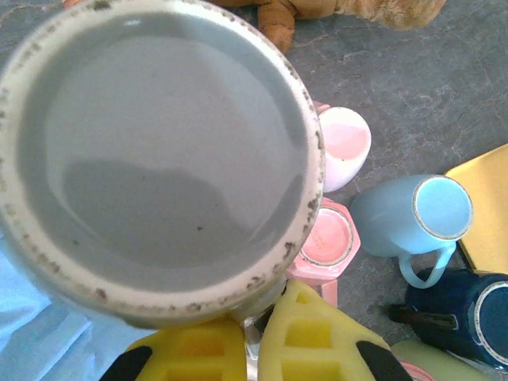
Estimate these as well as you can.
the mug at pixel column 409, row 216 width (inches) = 3.7
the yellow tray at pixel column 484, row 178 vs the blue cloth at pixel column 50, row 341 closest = blue cloth
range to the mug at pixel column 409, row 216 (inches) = 10.5
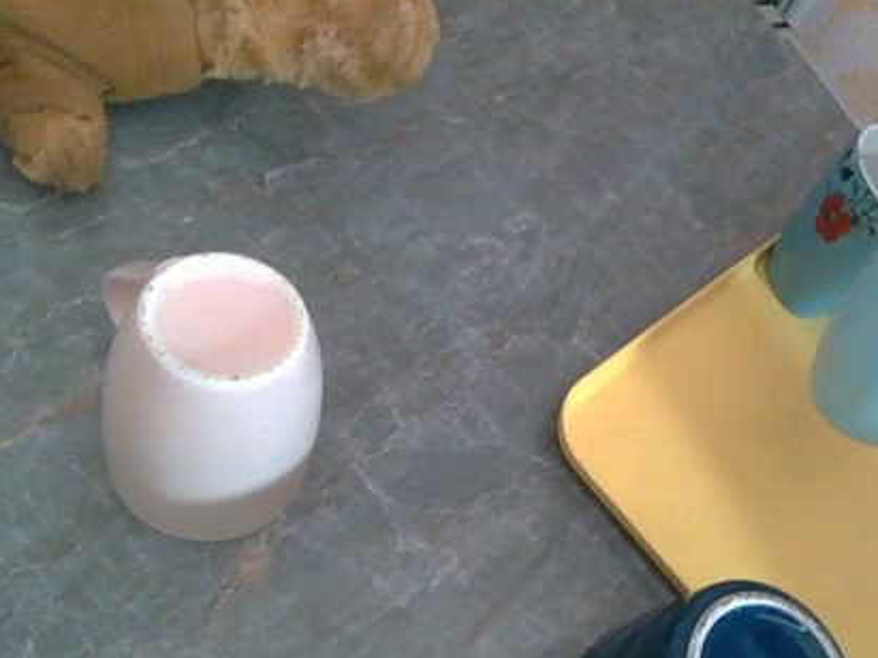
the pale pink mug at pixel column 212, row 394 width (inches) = 2.9
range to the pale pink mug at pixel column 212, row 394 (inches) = 10.3
